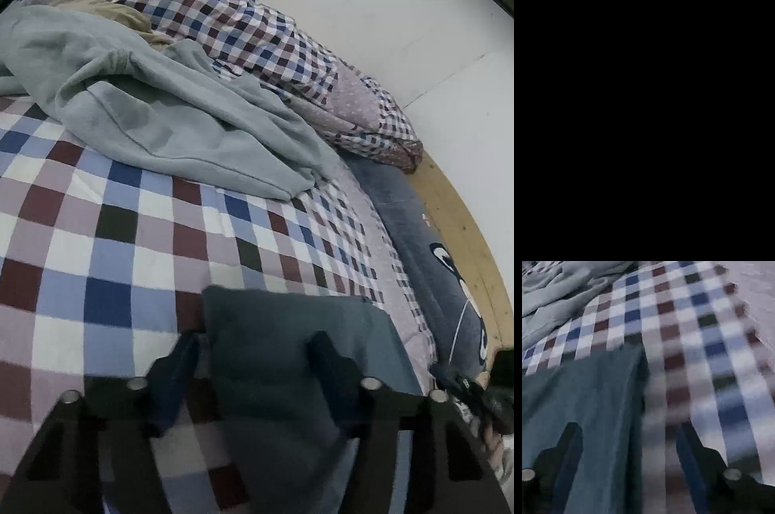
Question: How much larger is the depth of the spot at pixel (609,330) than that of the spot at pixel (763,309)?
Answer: about 3.1in

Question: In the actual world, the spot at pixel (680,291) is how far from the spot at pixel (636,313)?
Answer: about 2.9in

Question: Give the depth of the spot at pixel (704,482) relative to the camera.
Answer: about 3.1in

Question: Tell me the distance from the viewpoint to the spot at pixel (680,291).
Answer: about 13.3in

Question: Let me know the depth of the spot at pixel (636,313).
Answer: about 13.5in

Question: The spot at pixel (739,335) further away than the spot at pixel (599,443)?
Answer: yes

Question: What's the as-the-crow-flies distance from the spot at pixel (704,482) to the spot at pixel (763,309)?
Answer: about 10.1in

